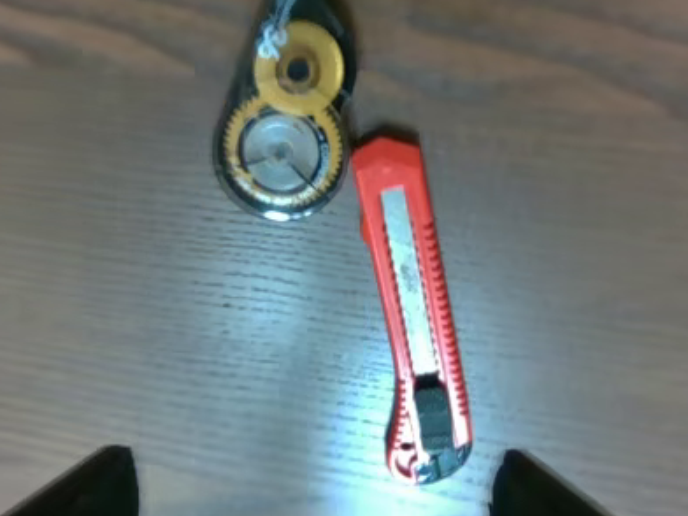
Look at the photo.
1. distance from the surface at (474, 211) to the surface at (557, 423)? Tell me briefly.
Somewhere around 102 mm.
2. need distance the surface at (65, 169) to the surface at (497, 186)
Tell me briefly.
Roughly 162 mm.
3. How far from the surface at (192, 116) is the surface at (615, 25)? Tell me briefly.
roughly 145 mm
